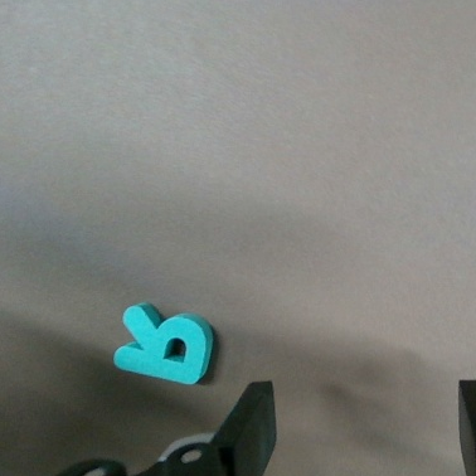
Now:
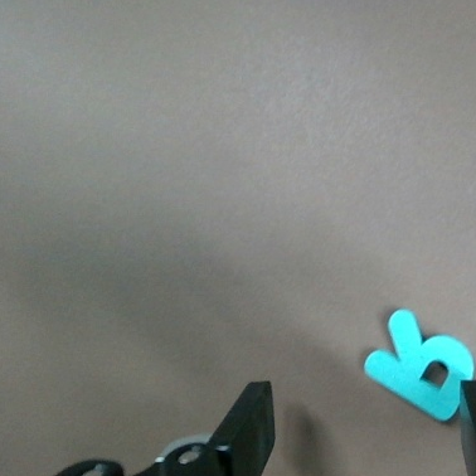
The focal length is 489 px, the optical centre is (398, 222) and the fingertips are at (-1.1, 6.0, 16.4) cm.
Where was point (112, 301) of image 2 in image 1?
out of view
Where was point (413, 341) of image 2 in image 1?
[148, 329]
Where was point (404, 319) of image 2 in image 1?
[136, 313]
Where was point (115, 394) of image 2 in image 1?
out of view
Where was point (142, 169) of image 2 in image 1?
out of view
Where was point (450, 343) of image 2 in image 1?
[182, 322]
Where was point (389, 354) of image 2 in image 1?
[132, 345]
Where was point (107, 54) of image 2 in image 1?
out of view
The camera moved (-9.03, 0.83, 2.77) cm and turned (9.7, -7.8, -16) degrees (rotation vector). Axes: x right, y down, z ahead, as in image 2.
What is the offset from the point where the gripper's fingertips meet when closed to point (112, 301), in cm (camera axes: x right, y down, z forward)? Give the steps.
In image 1: out of view, so can't triangulate
Depth by eye ≈ 18.8 cm
Right of the camera = (x - centre x) × depth / focal length = (112 - 398) × 18.8 / 489 = -11.0 cm
Down from the camera = (y - centre y) × depth / focal length = (301 - 222) × 18.8 / 489 = 3.0 cm
From the fingertips = (right, down, depth) - fingertips = (-11.0, 3.0, 18.8) - (-1.1, 6.0, 16.4) = (-9.9, -3.0, 2.4) cm
If I closed now, would that point be between the fingertips? no
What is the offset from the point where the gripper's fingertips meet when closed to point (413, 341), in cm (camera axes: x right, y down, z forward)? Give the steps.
In image 1: (148, 329)
Lens distortion: small
Corrected for the turn = (148, 329) rotated by (-9.7, 7.8, 16) degrees = (188, 345)
Disparity in x = 188 - 413 = -225 px
Pixels from centre = 188 - 398 = -210 px
Depth = (focal length × move right - pixels from centre × move ahead) / disparity = (489 × (-9.03) - (-210) × 2.77) / (-225) = (-4415.67 - (-581.7)) / (-225) = -3833.97 / (-225) = 17.0 cm
Right of the camera = (x - centre x) × depth / focal length = (413 - 398) × 17.0 / 489 = 0.5 cm
Down from the camera = (y - centre y) × depth / focal length = (341 - 222) × 17.0 / 489 = 4.1 cm
From the fingertips = (right, down, depth) - fingertips = (0.5, 4.1, 17.0) - (-1.1, 6.0, 16.4) = (1.6, -1.9, 0.6) cm
If I closed now, would that point be between the fingertips? maybe
